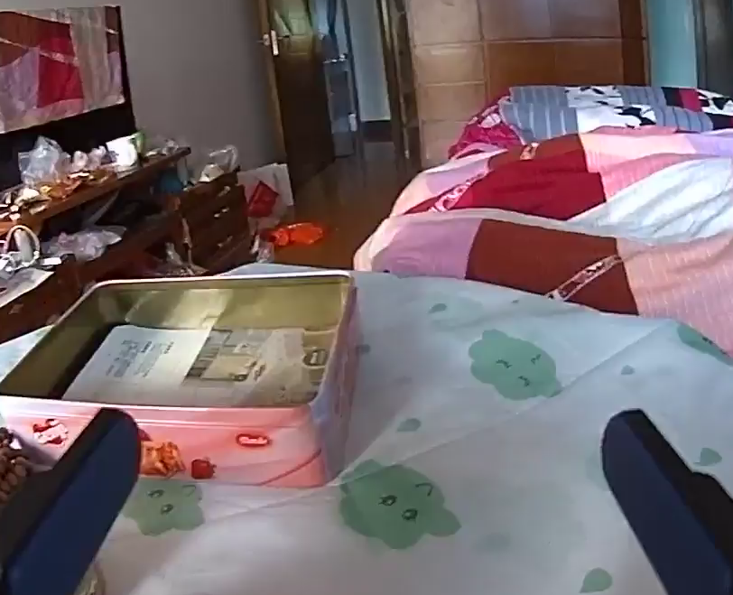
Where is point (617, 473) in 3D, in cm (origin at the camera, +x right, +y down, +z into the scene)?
(4.8, 3.5, 9.5)

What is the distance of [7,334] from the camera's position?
1.060 m

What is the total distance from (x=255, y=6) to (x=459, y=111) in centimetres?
134.3

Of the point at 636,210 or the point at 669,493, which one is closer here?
the point at 669,493

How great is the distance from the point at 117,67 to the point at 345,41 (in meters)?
2.461

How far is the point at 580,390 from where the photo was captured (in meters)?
0.278

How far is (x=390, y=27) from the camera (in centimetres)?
367.2

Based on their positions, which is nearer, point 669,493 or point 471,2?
point 669,493

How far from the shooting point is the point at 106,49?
1642 millimetres

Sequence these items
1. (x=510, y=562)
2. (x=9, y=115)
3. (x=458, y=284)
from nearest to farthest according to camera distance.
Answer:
1. (x=510, y=562)
2. (x=458, y=284)
3. (x=9, y=115)

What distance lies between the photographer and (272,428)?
24.1cm

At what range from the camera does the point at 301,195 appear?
10.405 feet

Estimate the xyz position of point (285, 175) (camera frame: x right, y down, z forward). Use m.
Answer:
(-0.439, -0.657, 2.928)

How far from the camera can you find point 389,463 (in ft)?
0.857

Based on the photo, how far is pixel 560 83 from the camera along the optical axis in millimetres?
2632

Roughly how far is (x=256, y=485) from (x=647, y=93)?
1.790 metres

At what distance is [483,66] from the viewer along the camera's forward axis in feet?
8.936

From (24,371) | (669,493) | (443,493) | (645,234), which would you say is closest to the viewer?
(669,493)

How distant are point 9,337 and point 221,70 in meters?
1.953

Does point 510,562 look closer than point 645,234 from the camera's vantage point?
Yes

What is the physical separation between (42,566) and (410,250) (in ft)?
1.940

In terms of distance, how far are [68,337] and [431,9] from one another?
287.2 cm

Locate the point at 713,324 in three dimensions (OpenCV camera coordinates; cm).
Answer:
(33.3, 3.2, 45.7)
